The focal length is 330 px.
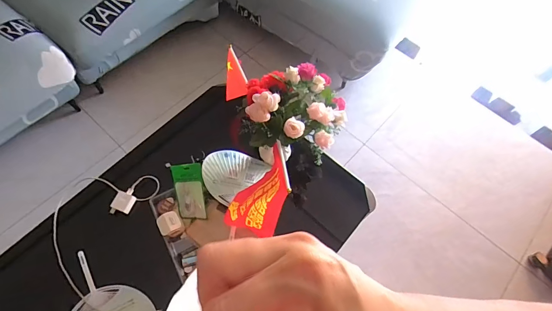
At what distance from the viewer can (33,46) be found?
120.6cm

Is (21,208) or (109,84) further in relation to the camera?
(109,84)

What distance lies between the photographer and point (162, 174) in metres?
1.038

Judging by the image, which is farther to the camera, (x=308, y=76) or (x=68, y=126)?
(x=68, y=126)

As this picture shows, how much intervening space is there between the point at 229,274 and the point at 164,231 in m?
0.762

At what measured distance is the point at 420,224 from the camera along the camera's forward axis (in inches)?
60.10

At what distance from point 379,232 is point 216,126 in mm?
1126

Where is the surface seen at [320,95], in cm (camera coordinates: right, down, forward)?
(12.9, -17.2, 95.8)

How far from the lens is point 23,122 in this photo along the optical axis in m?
1.281

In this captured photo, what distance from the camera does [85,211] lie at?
93.9 cm

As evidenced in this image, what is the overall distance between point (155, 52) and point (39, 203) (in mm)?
855

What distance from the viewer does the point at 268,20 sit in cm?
162.2

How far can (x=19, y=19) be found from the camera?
123.0 centimetres

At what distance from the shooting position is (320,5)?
56.53 inches

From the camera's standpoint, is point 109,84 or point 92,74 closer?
point 92,74

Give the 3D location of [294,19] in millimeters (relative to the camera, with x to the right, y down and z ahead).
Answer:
(86, -628, 1542)

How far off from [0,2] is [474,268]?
208.3 cm

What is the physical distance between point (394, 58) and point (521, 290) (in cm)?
112.9

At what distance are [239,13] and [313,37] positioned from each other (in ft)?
1.355

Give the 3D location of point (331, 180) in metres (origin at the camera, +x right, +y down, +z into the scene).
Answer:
(0.201, 0.090, 1.212)

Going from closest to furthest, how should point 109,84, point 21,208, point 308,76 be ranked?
point 308,76
point 21,208
point 109,84

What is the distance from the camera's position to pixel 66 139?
4.840 ft

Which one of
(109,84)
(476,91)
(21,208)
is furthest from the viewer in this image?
(476,91)
